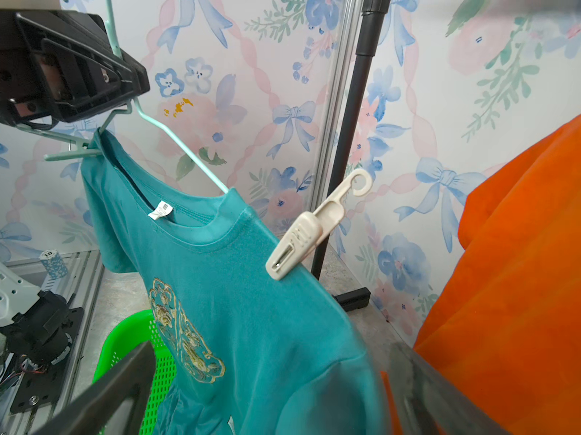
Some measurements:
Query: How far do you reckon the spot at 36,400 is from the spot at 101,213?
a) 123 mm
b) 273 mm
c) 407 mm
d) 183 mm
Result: c
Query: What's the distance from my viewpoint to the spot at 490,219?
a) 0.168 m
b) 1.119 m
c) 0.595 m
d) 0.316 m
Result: d
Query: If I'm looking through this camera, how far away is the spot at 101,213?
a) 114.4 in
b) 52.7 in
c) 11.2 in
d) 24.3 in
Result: c
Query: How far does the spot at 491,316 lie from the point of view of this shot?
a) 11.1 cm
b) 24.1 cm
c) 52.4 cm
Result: b
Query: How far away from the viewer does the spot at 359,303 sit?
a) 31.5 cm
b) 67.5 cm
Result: b
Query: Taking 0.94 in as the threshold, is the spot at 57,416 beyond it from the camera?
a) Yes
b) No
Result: a
